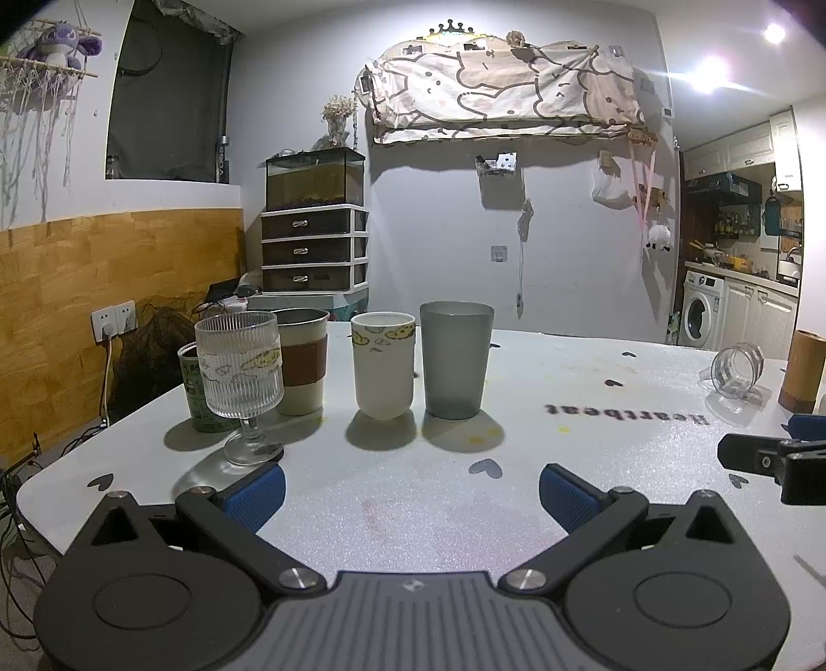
Toward which side of the frame must the brown-sleeved cup located at [302, 327] be moved to get to the grey tumbler? Say left or right.
right
Is the white printed cup located at [382, 336] too wide to be grasped by fingers that can open only to 11 centimeters?
no
Can you confirm whether the grey tumbler is wider than 4 centimeters?
yes
The grey tumbler located at [457, 329] needs to end up where the white printed cup located at [382, 336] is; how far left/right, up/down and forward/back should it go by the camera's axes? Report lengths in centimeters.
6.9 centimeters to the left; 0.7 centimeters down; 0.5 centimeters back
